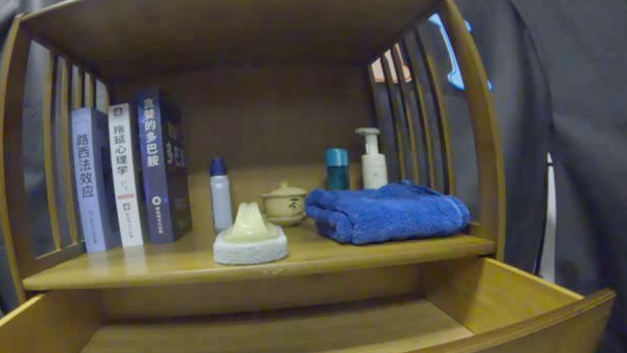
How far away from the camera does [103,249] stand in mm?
413

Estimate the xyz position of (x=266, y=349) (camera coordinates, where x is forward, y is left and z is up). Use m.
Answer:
(0.325, 0.047, -0.217)

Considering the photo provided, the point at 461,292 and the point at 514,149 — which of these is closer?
the point at 461,292

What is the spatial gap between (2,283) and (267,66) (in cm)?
78.2

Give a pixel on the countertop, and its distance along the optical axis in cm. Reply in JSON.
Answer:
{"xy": [159, 269], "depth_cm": 29.2}

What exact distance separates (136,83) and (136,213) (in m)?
0.35

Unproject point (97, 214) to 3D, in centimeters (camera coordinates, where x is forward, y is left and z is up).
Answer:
(41.6, 30.8, -4.9)

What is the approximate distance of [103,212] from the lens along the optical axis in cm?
42.5

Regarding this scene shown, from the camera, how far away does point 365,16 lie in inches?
19.21

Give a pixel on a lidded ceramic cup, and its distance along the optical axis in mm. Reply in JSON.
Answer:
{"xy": [286, 205], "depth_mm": 543}

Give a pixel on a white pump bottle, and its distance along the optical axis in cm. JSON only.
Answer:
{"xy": [374, 159], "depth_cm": 62.2}

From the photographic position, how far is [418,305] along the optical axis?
1.433ft

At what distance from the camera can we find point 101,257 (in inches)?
14.38

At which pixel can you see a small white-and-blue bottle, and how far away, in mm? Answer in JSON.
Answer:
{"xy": [221, 193], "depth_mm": 541}

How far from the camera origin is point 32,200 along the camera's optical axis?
559 mm

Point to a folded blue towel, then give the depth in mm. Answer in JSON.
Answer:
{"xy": [385, 214], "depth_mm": 369}

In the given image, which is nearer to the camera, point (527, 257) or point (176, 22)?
point (176, 22)

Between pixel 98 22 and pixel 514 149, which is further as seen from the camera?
pixel 514 149

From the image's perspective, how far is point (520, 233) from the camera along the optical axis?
0.93 meters

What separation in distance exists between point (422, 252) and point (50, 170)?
46.0cm

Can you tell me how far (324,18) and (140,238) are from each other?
0.49 meters

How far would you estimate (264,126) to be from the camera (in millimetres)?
665
